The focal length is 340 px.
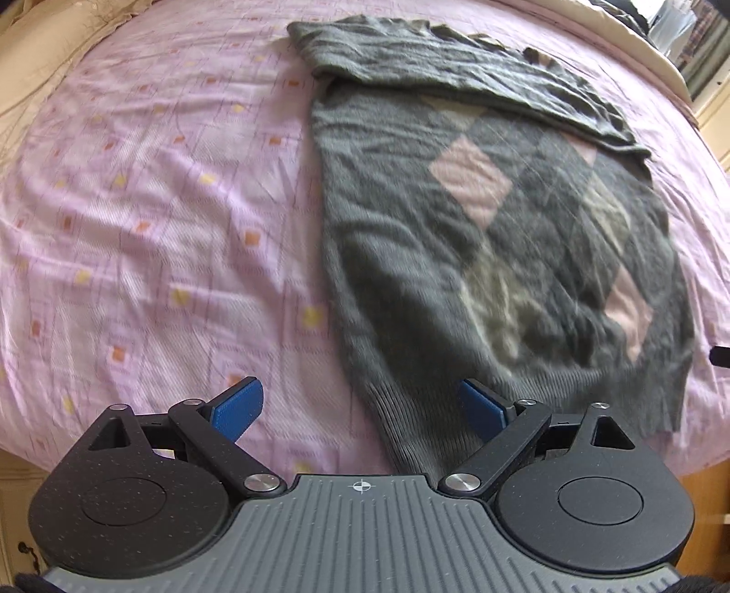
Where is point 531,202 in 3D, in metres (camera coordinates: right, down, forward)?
(0.131, -0.078, 0.228)

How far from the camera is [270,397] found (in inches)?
6.77

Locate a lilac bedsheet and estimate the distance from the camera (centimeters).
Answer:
[159, 205], 19.6 centimeters

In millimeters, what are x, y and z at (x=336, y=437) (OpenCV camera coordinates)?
(-13, 69, 166)

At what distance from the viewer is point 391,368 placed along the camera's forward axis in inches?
6.98

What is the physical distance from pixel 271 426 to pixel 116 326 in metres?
0.11

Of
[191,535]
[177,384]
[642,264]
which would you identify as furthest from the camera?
[642,264]

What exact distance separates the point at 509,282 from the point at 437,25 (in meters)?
0.38

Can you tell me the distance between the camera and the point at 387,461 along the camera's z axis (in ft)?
0.54

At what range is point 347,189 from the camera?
0.20 m

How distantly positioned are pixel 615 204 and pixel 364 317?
274 millimetres

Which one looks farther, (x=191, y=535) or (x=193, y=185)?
(x=193, y=185)

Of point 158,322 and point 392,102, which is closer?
point 158,322

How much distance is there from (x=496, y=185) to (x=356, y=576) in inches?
9.87

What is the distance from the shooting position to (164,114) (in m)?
0.23

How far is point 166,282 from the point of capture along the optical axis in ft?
0.59

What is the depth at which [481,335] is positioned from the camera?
0.19m

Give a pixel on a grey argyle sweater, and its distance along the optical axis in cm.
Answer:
(456,255), 20.5 cm

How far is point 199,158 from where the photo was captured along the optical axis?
0.694 ft
